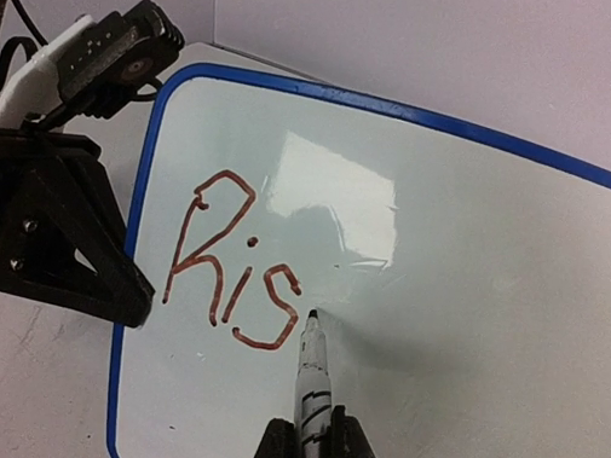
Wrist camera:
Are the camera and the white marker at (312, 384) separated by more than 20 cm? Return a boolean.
False
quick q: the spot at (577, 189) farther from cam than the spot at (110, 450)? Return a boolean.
False
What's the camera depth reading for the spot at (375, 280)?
~14.0 cm.
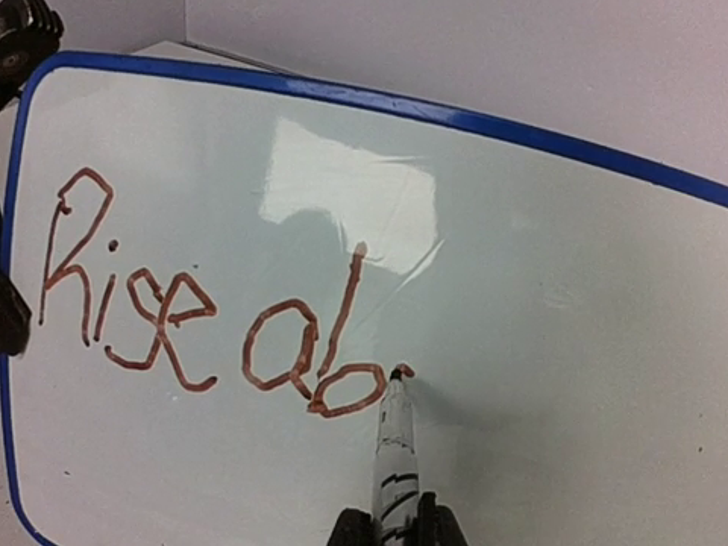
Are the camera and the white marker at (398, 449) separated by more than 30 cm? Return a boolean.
False
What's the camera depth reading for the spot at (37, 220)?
~16.2 cm.
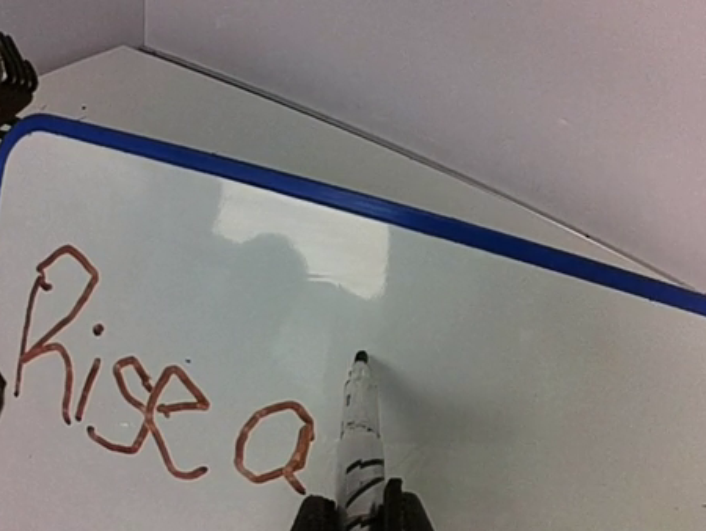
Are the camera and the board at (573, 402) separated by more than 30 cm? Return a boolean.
False
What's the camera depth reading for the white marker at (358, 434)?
~11.2 cm.
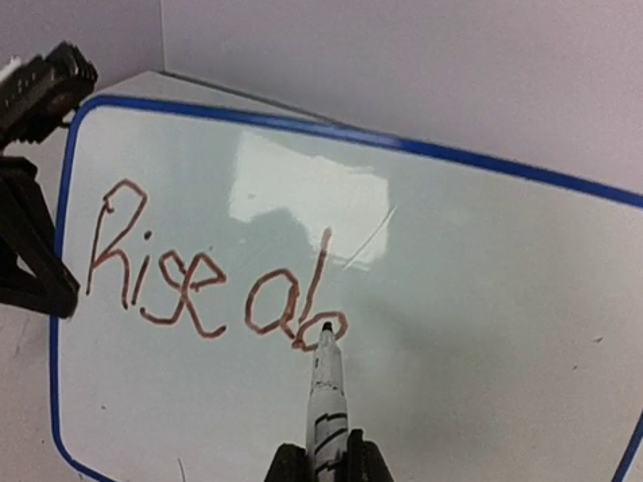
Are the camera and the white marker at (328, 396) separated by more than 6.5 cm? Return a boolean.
True
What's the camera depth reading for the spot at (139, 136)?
~19.6 cm.
